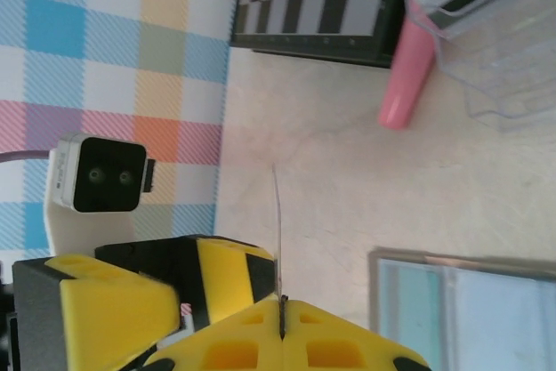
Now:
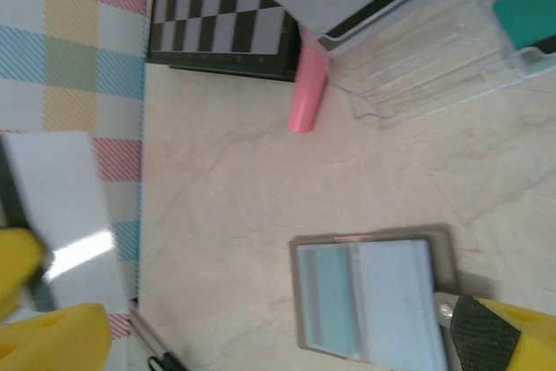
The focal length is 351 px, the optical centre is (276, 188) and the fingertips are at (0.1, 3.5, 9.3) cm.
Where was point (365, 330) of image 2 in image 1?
out of view
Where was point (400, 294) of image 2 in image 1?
[513, 344]
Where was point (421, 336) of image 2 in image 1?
out of view
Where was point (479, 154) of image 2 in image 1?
out of view
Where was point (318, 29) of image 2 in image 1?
[432, 1]
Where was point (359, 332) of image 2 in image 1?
out of view
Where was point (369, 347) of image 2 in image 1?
out of view
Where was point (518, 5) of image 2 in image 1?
out of view
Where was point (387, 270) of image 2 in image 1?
[495, 310]
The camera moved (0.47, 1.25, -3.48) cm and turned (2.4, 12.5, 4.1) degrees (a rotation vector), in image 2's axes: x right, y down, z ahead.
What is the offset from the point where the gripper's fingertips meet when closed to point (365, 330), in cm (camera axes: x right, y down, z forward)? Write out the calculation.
Same point in image 1: out of view, so can't triangulate
Depth ≈ 27.5 cm
Right of the camera ≈ 7.0 cm
Down from the camera ≈ 11.3 cm
Offset = (right, down, depth) − fingertips = (7.0, 11.3, 27.5) − (0.1, 3.5, 9.3) = (6.9, 7.8, 18.2) cm
Between the fingers? no
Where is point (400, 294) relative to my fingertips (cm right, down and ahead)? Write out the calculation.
Same point in image 1: (513, 344)
Lens distortion: small
Without the rotation = (513, 344) rotated by (-2.4, -12.5, -4.1) degrees = (427, 330)
Parallax in y = 330 − 294 = 36 px
Pixels from centre = 330 − 188 = 142 px
Depth = (focal length × move down − pixels from centre × move ahead) / parallax = (351 × 1.25 − 142 × (-3.48)) / 36 = (438.75 − (-494.16)) / 36 = 932.91 / 36 = 25.9 cm
Right of the camera = (x − centre x) × depth / focal length = (400 − 276) × 25.9 / 351 = 9.1 cm
Down from the camera = (y − centre y) × depth / focal length = (294 − 188) × 25.9 / 351 = 7.8 cm
Offset = (right, down, depth) − fingertips = (9.1, 7.8, 25.9) − (0.1, 3.5, 9.3) = (9.0, 4.3, 16.6) cm
Between the fingers? no
